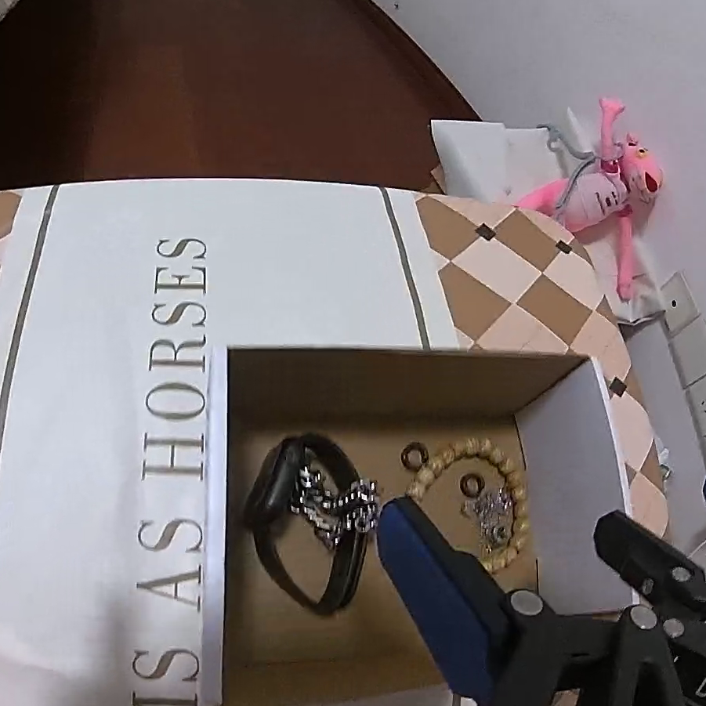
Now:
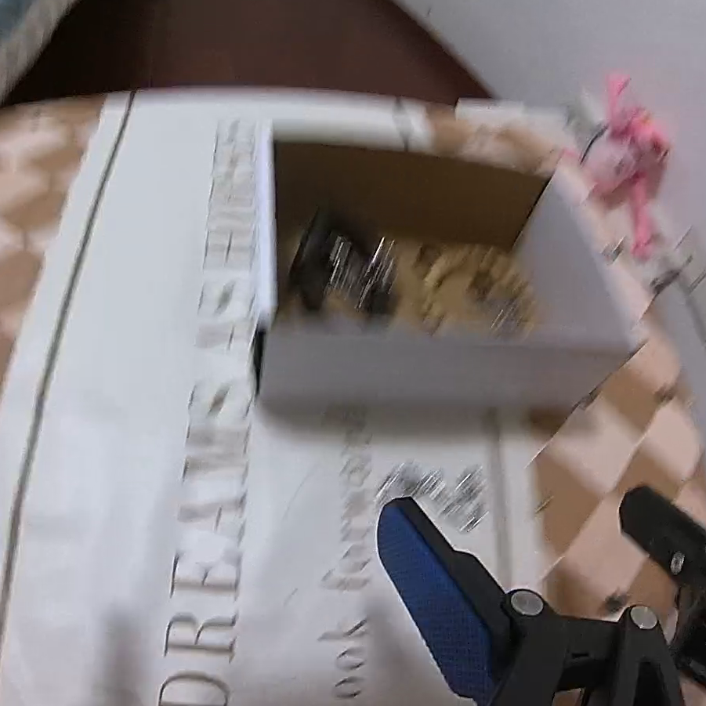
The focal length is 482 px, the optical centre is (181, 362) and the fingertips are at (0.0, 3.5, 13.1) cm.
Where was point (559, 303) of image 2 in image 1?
[562, 484]
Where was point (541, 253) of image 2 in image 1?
[551, 427]
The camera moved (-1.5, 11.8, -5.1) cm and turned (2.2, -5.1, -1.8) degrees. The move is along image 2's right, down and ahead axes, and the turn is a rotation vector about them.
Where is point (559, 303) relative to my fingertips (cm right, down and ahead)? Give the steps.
In image 1: (562, 484)
Lens distortion: too large to triangulate
Depth by eye ≈ 20.7 cm
Right of the camera ≈ 21.1 cm
Down from the camera ≈ -3.3 cm
From the fingertips = (right, down, depth) - fingertips = (21.1, -3.3, 20.7) - (0.0, 3.5, 13.1) = (21.1, -6.8, 7.6) cm
Is that point where the fingertips would close? no
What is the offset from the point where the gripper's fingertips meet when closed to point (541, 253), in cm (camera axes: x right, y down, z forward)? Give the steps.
In image 1: (551, 427)
Lens distortion: too large to triangulate
Depth by eye ≈ 22.0 cm
Right of the camera ≈ 21.2 cm
Down from the camera ≈ -6.4 cm
From the fingertips = (right, down, depth) - fingertips = (21.2, -6.4, 22.0) - (0.0, 3.5, 13.1) = (21.2, -9.9, 8.9) cm
Is that point where the fingertips would close? no
